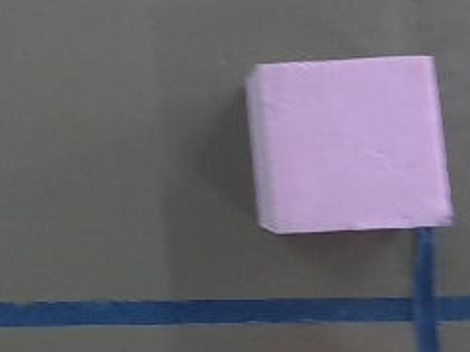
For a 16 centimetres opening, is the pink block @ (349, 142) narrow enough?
Yep
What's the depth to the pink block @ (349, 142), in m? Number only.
0.320
